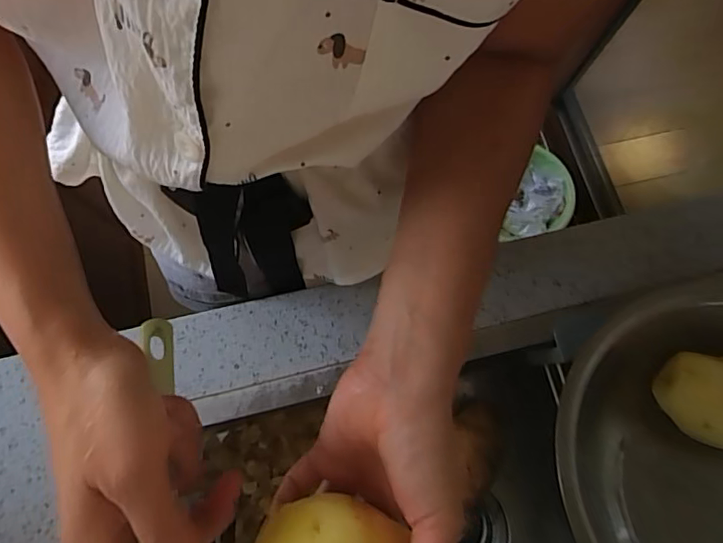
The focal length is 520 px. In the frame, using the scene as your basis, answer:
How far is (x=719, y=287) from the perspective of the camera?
1.733ft

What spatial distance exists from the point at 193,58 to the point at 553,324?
42.8cm

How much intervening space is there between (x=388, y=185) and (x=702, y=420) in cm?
35.0

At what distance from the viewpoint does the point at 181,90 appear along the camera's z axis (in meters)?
0.199

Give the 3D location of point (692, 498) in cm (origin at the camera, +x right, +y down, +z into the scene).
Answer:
(28.9, 19.6, 49.2)

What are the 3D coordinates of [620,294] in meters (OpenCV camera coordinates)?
(0.241, 0.019, 0.500)

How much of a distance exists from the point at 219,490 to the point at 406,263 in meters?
0.157

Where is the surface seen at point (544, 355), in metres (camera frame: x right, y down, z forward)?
(0.186, 0.082, 0.551)

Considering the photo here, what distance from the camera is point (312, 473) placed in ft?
1.090

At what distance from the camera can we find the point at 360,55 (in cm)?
21.8

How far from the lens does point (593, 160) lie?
1.348 meters

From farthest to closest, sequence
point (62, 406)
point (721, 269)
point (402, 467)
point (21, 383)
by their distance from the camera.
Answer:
point (721, 269) > point (21, 383) > point (402, 467) > point (62, 406)

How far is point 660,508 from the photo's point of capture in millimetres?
491

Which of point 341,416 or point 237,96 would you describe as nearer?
point 237,96

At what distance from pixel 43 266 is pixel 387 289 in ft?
0.596

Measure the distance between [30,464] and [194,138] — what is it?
0.386 metres

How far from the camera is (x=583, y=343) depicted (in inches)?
18.77

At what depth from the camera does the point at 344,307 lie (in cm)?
50.0

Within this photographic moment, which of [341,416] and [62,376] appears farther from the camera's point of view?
[341,416]

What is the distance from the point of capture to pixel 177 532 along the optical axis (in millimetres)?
241

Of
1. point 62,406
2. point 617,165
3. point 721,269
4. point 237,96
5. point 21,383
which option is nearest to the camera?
point 237,96

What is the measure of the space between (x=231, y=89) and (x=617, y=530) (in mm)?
471

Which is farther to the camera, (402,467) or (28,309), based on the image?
(402,467)
